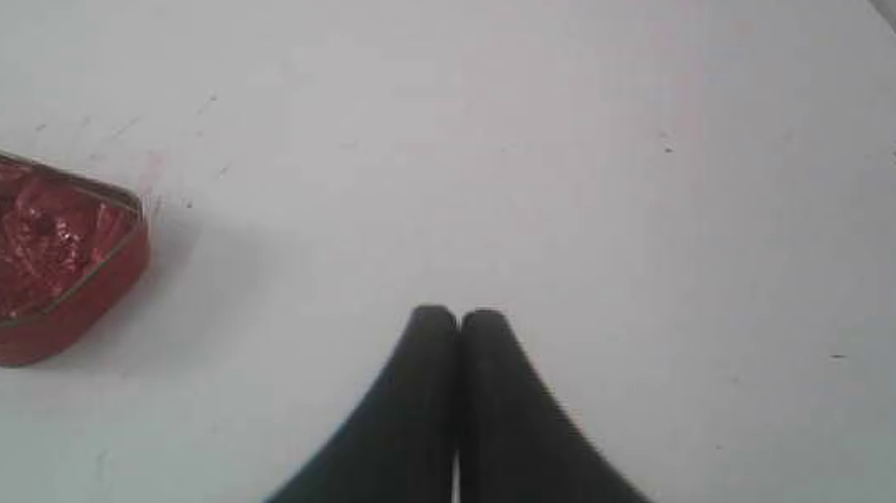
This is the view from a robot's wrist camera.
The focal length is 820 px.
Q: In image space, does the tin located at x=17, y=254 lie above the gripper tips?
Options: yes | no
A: yes
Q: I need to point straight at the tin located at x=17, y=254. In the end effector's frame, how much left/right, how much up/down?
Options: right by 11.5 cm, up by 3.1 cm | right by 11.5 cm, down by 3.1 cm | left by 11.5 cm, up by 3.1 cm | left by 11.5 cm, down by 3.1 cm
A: left by 11.5 cm, down by 3.1 cm
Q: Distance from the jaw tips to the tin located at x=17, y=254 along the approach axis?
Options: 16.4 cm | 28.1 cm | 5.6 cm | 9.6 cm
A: 9.6 cm
